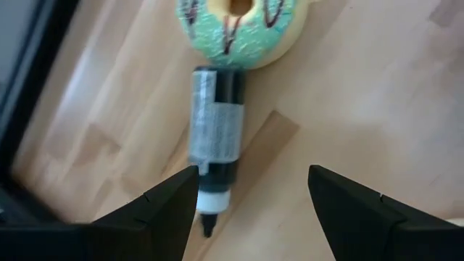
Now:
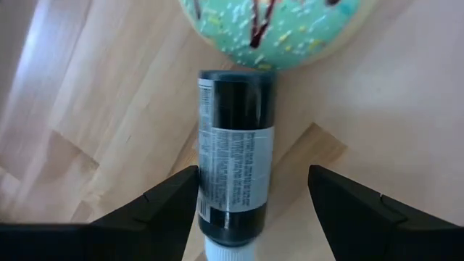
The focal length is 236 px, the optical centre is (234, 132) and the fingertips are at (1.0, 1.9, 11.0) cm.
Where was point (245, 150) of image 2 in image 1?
[227, 118]
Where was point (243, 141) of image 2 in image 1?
[225, 111]
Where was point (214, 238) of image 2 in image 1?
[204, 187]
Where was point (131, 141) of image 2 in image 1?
[146, 128]
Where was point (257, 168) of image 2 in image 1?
[234, 129]
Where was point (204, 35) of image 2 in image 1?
[196, 49]
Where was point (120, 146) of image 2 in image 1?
[138, 132]
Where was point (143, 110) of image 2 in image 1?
[155, 106]
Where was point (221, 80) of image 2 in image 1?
[209, 70]
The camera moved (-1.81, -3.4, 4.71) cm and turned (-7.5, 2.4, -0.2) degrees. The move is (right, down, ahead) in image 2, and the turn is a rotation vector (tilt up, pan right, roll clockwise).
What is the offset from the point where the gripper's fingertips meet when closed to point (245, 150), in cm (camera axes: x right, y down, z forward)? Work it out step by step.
In image 1: (227, 118)
Lens distortion: small
Corrected for the turn = (227, 118) rotated by (7.5, -2.4, 0.2) degrees = (217, 86)
Parallax in y = 86 − 150 = -64 px
Pixels from centre = 86 − 132 = -46 px
Depth = (focal length × move down − pixels from centre × move ahead) ÷ parallax = (236 × (-3.4) − (-46) × 4.71) ÷ (-64) = (-802.4 − (-216.66)) ÷ (-64) = -585.74 ÷ (-64) = 9.2 cm
Right of the camera = (x − centre x) × depth ÷ focal length = (245 − 234) × 9.2 ÷ 236 = 0.4 cm
Down from the camera = (y − centre y) × depth ÷ focal length = (150 − 132) × 9.2 ÷ 236 = 0.7 cm
From the fingertips = (right, down, depth) − fingertips = (0.4, 0.7, 9.2) − (1.0, 1.9, 11.0) = (-0.6, -1.2, -1.8) cm
Between the fingers? maybe
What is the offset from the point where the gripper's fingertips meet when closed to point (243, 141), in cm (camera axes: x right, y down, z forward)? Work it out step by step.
In image 1: (225, 111)
Lens distortion: small
Corrected for the turn = (225, 111) rotated by (7.5, -2.4, 0.2) degrees = (215, 79)
Parallax in y = 79 − 141 = -62 px
Pixels from centre = 79 − 132 = -53 px
Depth = (focal length × move down − pixels from centre × move ahead) ÷ parallax = (236 × (-3.4) − (-53) × 4.71) ÷ (-62) = (-802.4 − (-249.63)) ÷ (-62) = -552.77 ÷ (-62) = 8.9 cm
Right of the camera = (x − centre x) × depth ÷ focal length = (243 − 234) × 8.9 ÷ 236 = 0.3 cm
Down from the camera = (y − centre y) × depth ÷ focal length = (141 − 132) × 8.9 ÷ 236 = 0.3 cm
From the fingertips = (right, down, depth) − fingertips = (0.3, 0.3, 8.9) − (1.0, 1.9, 11.0) = (-0.7, -1.6, -2.1) cm
Between the fingers? no
